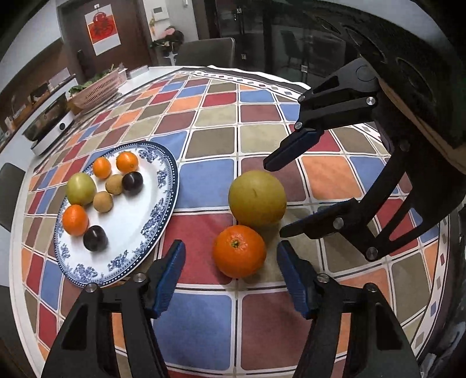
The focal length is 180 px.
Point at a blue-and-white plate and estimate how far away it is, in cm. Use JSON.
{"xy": [134, 225], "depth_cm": 17.1}
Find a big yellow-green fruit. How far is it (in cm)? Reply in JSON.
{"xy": [256, 194], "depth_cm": 13.0}
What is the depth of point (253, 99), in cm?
31.4
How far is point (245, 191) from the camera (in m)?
0.133
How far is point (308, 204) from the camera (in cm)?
16.9
